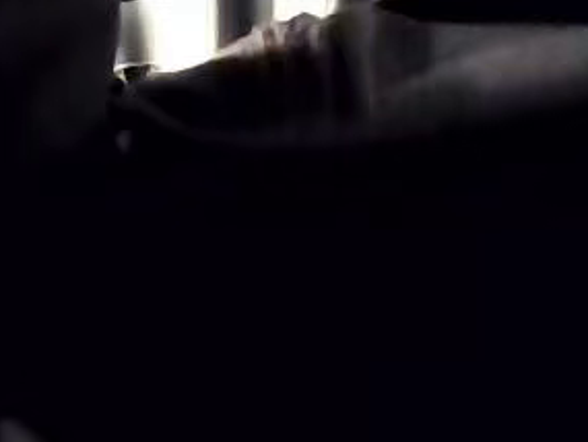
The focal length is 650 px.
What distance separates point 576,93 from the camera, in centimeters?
8.2
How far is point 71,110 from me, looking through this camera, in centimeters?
6.9
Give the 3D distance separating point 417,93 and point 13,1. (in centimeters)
4.6
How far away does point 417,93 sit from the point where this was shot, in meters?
0.084
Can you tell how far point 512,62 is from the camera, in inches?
3.3
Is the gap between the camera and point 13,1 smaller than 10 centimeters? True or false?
True
